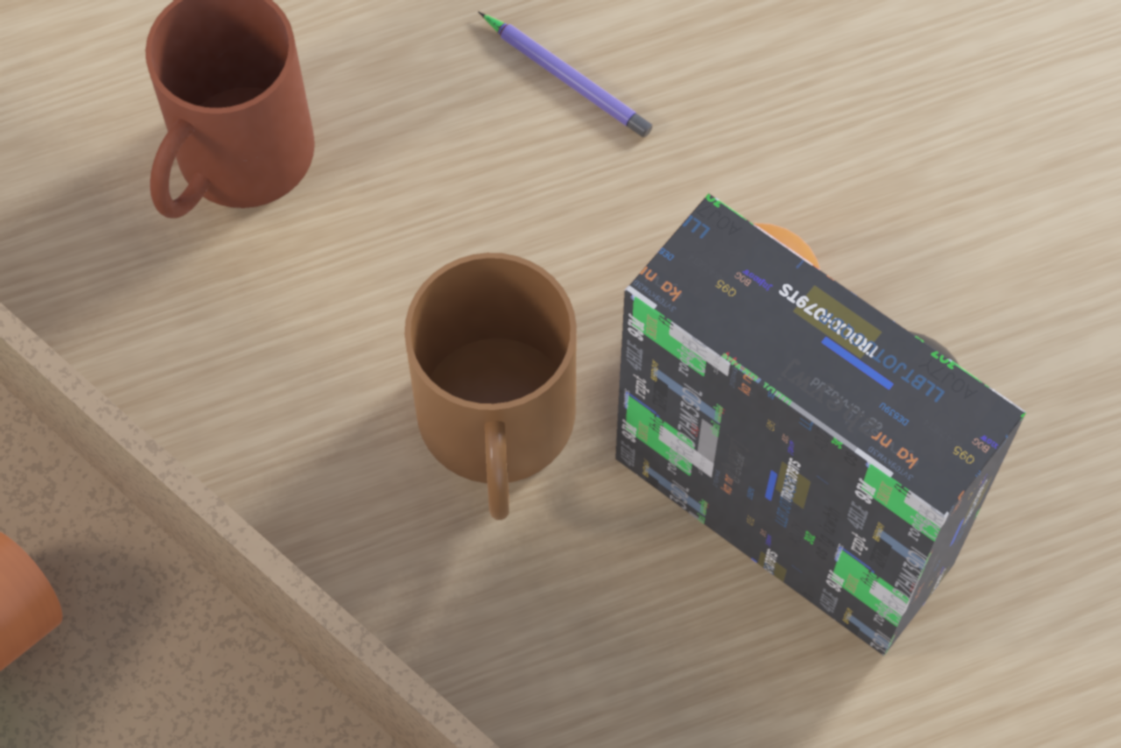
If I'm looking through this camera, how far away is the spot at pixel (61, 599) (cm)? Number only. 120.0
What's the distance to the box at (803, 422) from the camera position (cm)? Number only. 102.1
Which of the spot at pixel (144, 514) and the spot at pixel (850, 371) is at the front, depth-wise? spot at pixel (850, 371)
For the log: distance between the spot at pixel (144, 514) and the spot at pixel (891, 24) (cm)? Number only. 49.6
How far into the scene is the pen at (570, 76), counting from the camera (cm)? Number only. 131.1
